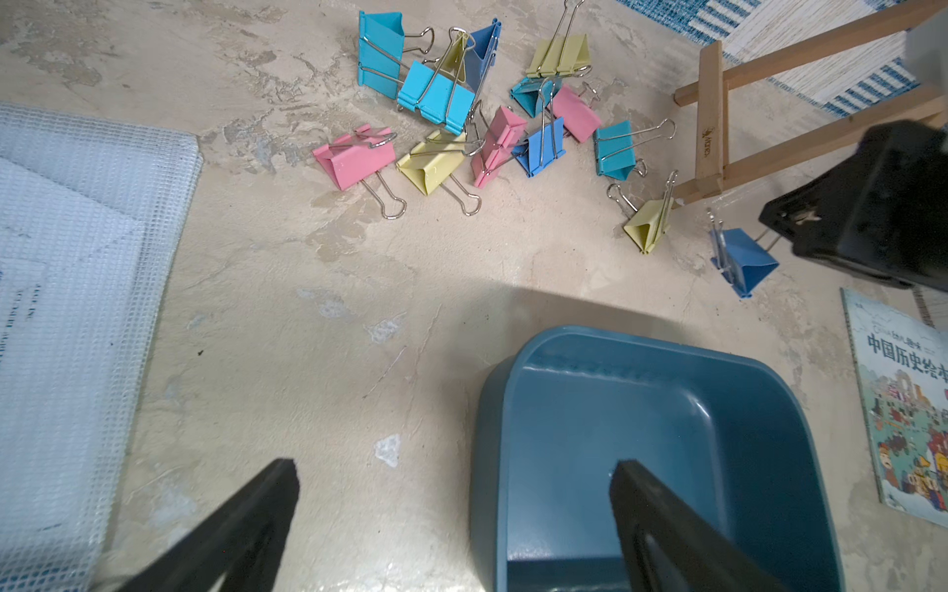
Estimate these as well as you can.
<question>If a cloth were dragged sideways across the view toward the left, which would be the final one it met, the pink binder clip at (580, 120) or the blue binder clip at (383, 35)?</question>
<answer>The blue binder clip</answer>
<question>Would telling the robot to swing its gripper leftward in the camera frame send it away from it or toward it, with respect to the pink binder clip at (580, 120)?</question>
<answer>Away from it</answer>
